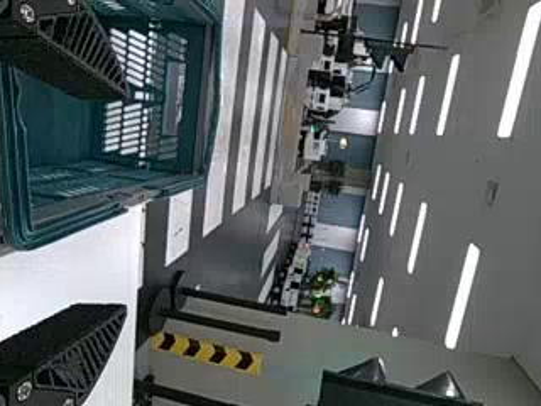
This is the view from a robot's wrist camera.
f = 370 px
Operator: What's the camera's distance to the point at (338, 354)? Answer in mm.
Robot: 2696 millimeters
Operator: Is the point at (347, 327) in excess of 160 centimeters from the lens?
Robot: Yes
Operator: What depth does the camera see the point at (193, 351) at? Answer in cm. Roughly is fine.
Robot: 253 centimeters
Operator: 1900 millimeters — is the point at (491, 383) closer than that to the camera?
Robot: No
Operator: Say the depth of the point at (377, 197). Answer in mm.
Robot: 12026 millimeters
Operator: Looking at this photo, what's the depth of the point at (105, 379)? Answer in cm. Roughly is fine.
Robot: 60 centimeters
